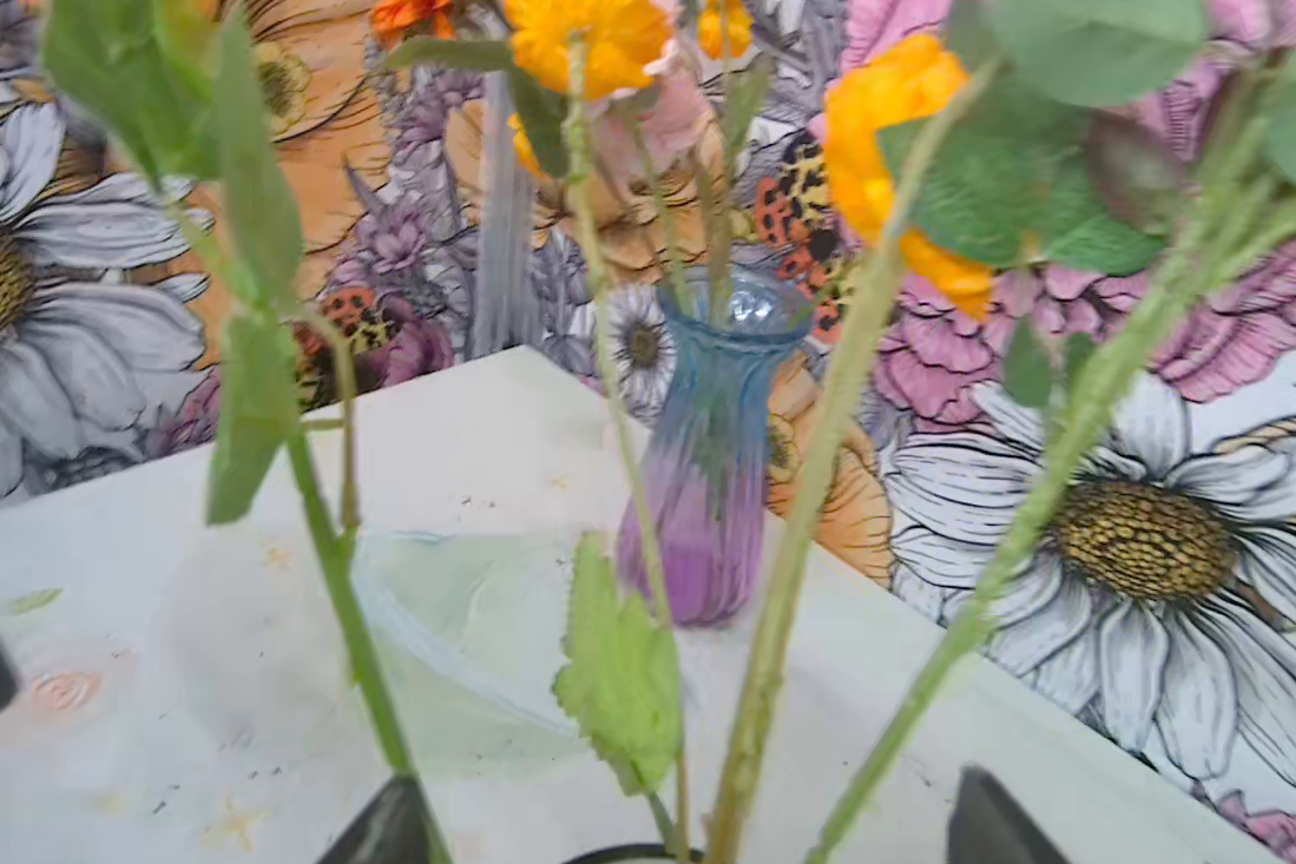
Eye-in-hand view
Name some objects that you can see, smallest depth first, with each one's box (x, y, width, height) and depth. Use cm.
- orange flower: [824, 34, 170, 283]; 18.0 cm
- clear glass vase: [619, 268, 195, 358]; 52.8 cm

